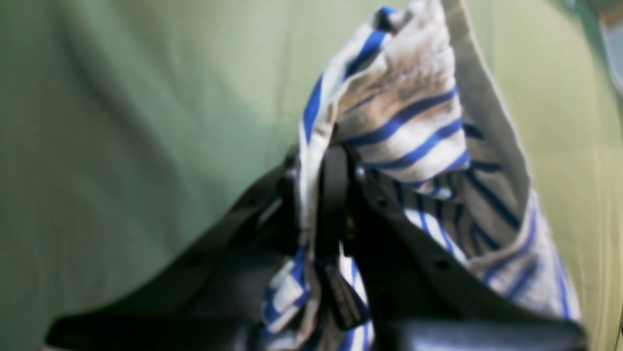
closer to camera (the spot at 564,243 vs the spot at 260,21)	the spot at 260,21
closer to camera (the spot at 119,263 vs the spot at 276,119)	the spot at 119,263
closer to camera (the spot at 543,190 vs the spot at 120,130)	the spot at 120,130
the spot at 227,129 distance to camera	19.0 centimetres
